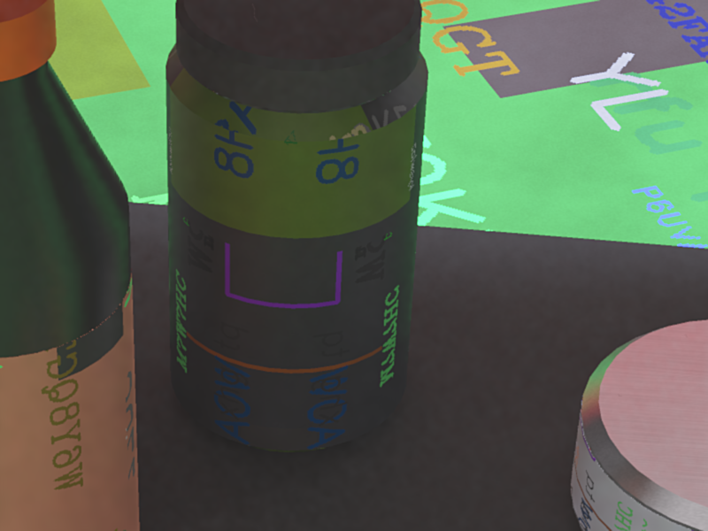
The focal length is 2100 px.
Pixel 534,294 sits 63 cm from the camera.
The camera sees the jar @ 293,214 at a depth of 51 cm.
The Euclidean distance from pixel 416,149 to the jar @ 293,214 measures 4 cm.
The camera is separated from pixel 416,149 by 53 cm.
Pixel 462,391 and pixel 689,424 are 8 cm apart.
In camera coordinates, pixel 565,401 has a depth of 59 cm.
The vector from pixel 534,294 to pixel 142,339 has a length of 12 cm.
